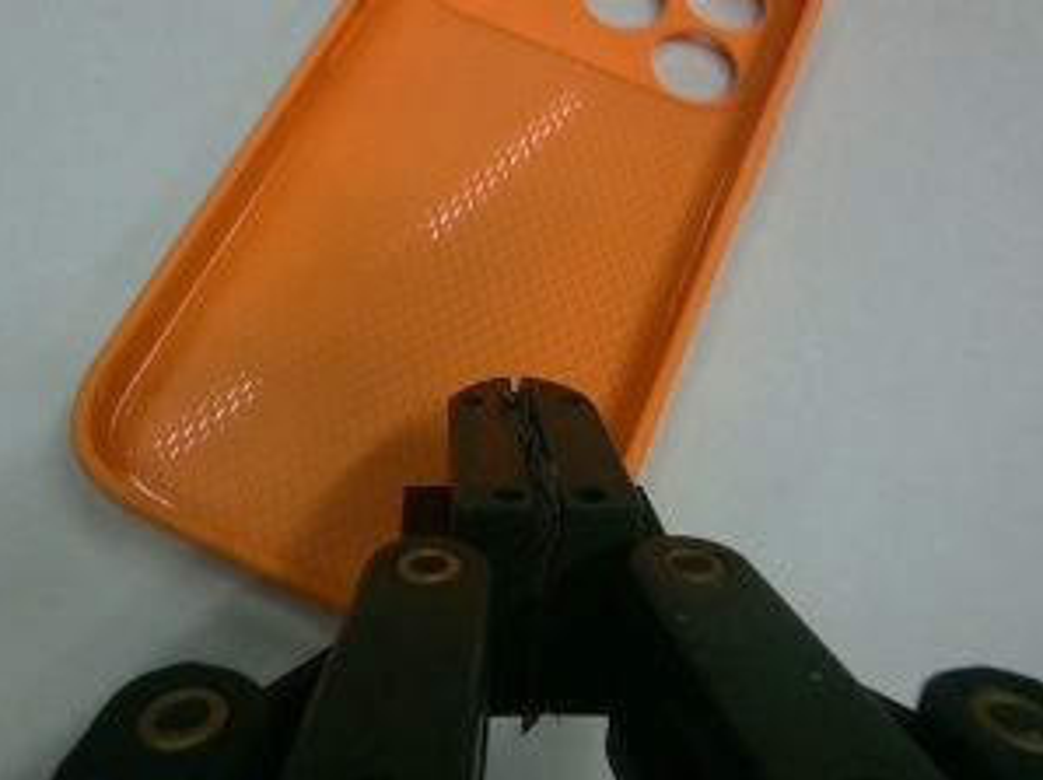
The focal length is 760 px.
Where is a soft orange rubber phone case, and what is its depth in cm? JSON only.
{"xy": [463, 222], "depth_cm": 12.8}
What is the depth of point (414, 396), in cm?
11.6
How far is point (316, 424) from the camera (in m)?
0.114
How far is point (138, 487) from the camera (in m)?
0.108
